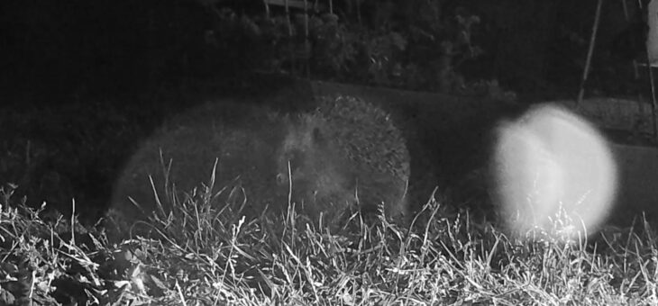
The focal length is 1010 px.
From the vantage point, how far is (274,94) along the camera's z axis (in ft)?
17.9

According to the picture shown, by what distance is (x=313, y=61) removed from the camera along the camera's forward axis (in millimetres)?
5984

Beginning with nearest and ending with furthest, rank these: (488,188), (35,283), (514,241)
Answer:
(35,283) → (514,241) → (488,188)

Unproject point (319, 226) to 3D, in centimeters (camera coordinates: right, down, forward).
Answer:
(-4, 31, 418)

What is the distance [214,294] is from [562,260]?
1335mm

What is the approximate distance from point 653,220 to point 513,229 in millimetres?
1245

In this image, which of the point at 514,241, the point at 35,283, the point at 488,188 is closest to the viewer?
the point at 35,283

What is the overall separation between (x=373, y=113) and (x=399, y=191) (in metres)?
0.52

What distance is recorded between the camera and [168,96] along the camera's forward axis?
5578mm

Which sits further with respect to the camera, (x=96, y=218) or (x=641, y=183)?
(x=641, y=183)

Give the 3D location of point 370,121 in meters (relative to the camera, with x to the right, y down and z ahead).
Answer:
(0.23, -0.18, 5.50)

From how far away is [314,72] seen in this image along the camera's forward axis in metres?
5.94

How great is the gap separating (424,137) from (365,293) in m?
2.23

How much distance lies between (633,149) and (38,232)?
362cm

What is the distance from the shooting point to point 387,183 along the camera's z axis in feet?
17.2

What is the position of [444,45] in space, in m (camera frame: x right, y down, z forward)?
(0.73, -0.68, 6.32)

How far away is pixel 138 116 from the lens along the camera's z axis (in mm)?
5449

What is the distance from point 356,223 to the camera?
14.9 feet

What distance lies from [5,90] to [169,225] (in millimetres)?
2437

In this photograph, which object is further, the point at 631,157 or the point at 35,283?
the point at 631,157

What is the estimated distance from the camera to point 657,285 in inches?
149

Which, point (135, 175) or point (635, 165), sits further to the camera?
point (635, 165)

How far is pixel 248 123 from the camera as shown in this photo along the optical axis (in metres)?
5.25
